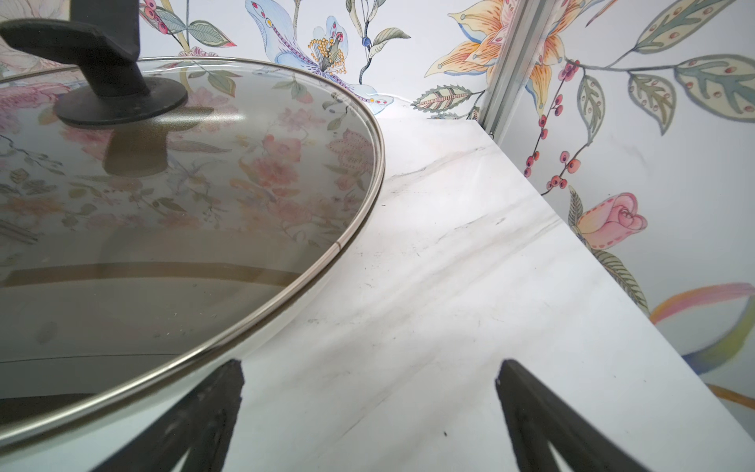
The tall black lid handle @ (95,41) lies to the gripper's left.
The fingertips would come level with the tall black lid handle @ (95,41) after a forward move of 7.8 cm.
